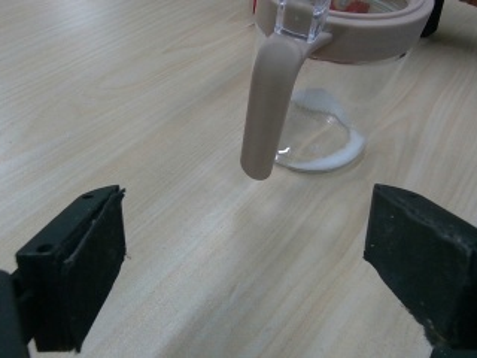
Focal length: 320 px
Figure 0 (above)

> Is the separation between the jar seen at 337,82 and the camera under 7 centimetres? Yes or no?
No.
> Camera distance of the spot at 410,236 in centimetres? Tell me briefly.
Depth: 8.0 centimetres.
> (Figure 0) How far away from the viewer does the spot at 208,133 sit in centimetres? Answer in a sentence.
The camera is 22.2 centimetres from the spot at 208,133.
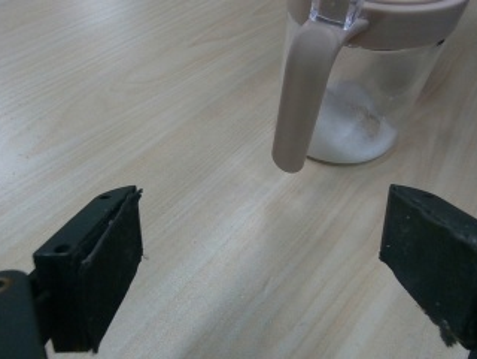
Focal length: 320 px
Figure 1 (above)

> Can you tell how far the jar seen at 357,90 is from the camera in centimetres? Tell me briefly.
Close to 15.9 centimetres.
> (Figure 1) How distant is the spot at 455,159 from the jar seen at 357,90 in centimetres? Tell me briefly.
Somewhere around 9.5 centimetres.
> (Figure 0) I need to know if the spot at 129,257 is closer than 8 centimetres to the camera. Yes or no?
No.
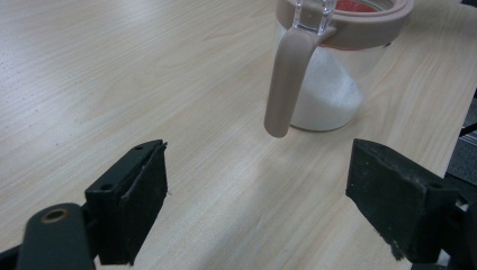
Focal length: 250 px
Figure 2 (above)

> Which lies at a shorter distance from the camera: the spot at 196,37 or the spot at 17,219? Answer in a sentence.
The spot at 17,219 is nearer the lens.
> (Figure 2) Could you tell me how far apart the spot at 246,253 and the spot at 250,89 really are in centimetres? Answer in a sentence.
It comes to 14.5 centimetres.
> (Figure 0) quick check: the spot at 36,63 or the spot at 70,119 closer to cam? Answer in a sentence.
I'd say the spot at 70,119.
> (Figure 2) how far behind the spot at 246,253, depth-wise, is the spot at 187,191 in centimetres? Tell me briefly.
Roughly 2.4 centimetres farther from the camera.
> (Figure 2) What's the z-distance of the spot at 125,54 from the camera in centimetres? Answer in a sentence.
That's 26.4 centimetres.
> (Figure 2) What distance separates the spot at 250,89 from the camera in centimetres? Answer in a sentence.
The depth is 23.3 centimetres.
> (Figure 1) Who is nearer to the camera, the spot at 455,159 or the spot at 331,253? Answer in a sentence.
The spot at 331,253 is nearer the lens.
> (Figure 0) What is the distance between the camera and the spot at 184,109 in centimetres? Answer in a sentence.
The camera is 23.6 centimetres from the spot at 184,109.
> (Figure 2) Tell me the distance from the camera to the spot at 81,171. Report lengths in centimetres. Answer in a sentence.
It's 17.3 centimetres away.
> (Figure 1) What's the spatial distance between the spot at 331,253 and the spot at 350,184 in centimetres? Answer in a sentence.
My estimate is 4.7 centimetres.
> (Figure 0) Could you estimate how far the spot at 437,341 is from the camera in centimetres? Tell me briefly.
Around 7.3 centimetres.
